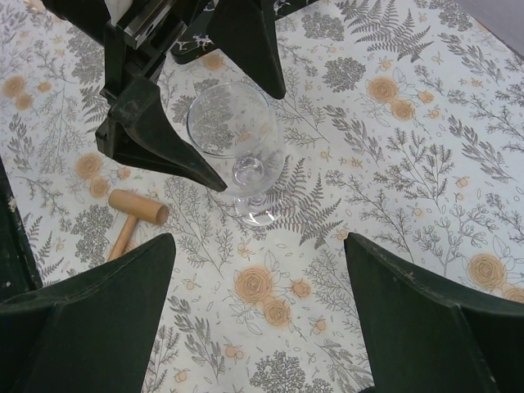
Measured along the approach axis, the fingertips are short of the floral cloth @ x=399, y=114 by 28.3cm.
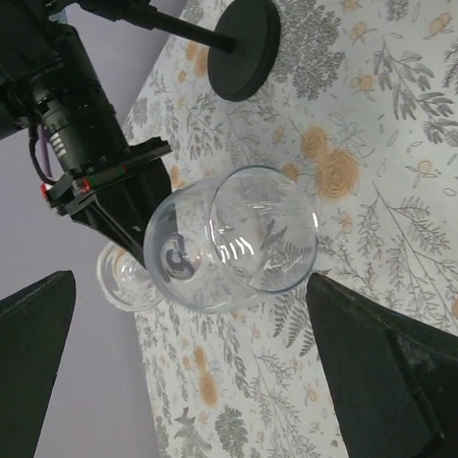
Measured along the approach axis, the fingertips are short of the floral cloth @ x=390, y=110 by 18.9cm.
